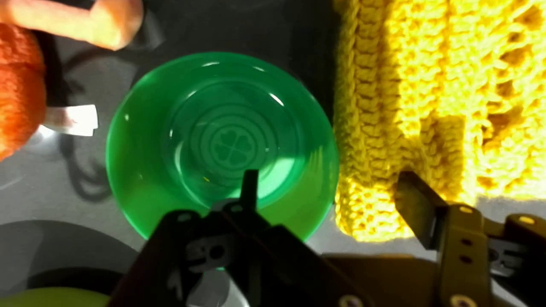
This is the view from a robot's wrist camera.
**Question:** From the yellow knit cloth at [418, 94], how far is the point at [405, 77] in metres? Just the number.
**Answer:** 0.011

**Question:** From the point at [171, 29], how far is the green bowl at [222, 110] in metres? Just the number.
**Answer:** 0.055

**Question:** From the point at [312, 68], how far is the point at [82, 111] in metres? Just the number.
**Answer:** 0.147

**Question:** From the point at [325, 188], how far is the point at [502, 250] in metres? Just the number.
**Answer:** 0.083

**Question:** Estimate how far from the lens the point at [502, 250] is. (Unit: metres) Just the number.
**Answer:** 0.112

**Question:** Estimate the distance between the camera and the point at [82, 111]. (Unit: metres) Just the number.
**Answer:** 0.198

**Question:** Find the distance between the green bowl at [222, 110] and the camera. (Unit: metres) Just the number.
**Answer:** 0.192

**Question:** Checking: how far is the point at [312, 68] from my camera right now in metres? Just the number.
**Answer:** 0.189

